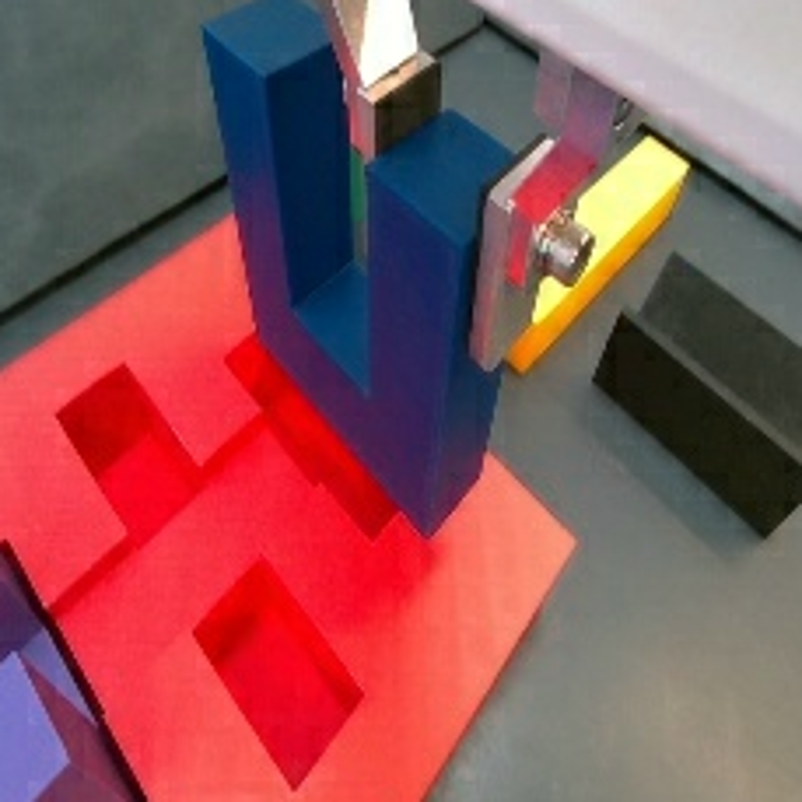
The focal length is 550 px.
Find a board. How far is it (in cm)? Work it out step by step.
Position in the image: (446, 625)
Edge pixels: (8, 367), (444, 763)
Span in pixels = √((444 - 8)² + (763 - 367)²) = 589 px
Real span ≈ 23.3 cm
Distance from the camera = focal length · real span / span in pixels = 550 · 23.3 / 589 = 21.8 cm
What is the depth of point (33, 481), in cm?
22.8
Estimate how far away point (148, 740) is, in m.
0.187
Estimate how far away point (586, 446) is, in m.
0.330
